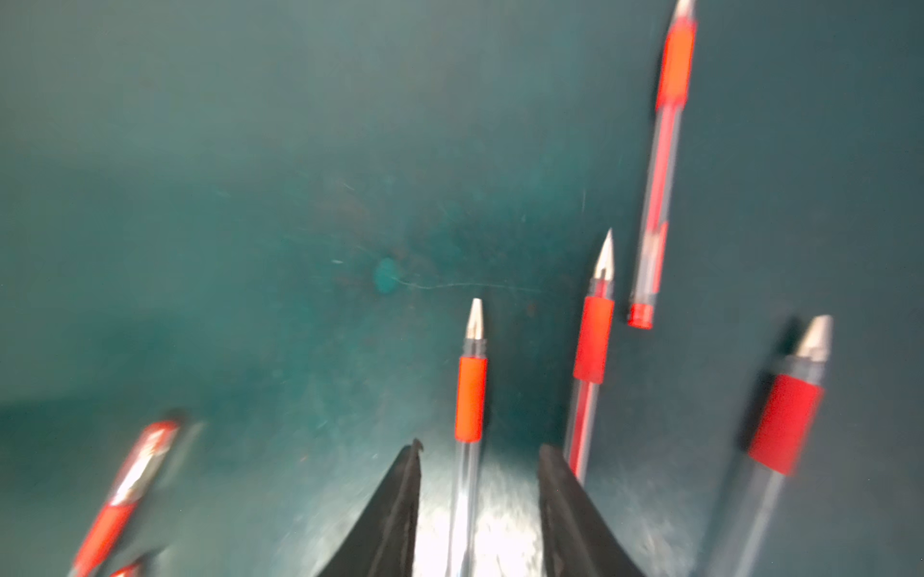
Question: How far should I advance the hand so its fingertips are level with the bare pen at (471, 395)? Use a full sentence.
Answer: In the gripper's forward direction, the gap from the tips to the bare pen at (471, 395) measures 3.4 cm.

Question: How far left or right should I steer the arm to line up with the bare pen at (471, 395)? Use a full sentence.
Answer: In the left-right direction, the bare pen at (471, 395) is displaced from the claw by 0.1 cm left.

